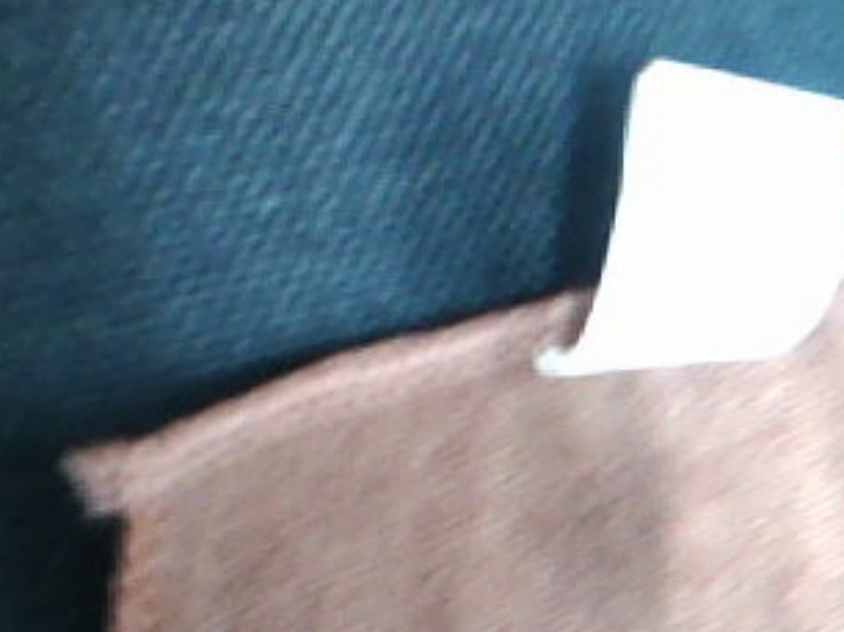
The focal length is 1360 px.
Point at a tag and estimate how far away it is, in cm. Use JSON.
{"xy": [740, 166], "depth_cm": 13.7}
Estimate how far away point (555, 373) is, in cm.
13.5
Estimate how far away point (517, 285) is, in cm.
13.4
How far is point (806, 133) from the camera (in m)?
0.14
